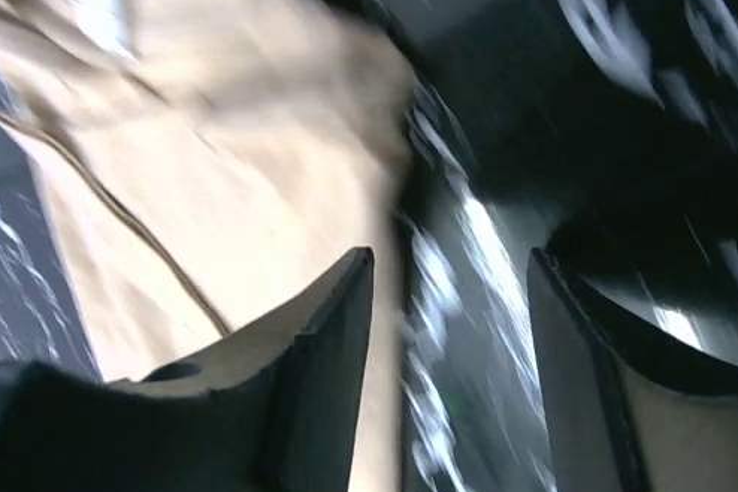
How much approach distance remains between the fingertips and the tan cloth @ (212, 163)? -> 6.2 cm.
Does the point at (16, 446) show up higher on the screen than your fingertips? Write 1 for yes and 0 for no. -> 0.
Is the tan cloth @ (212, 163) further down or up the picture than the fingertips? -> Up.
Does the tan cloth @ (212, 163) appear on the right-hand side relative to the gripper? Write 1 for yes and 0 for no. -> 0
